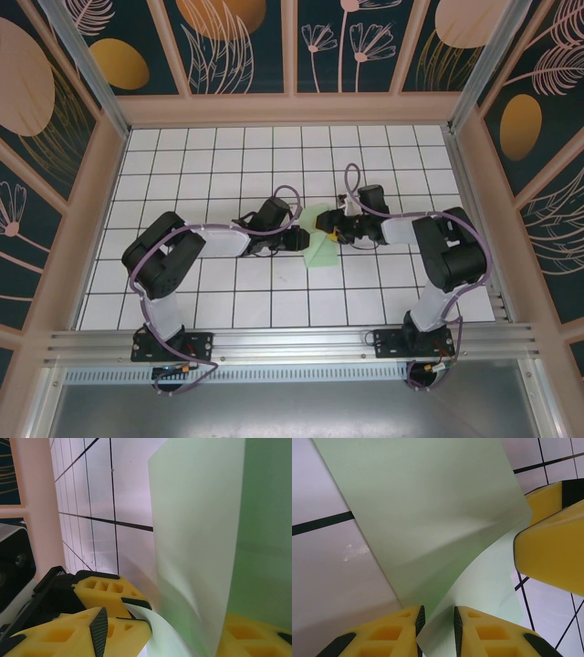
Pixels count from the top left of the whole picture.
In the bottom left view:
the paper at pixel [200, 529] L/R of the fingertips ... right
forward gap from the gripper tips along the gripper's axis to the paper at pixel [200, 529] ... 0.031 meters
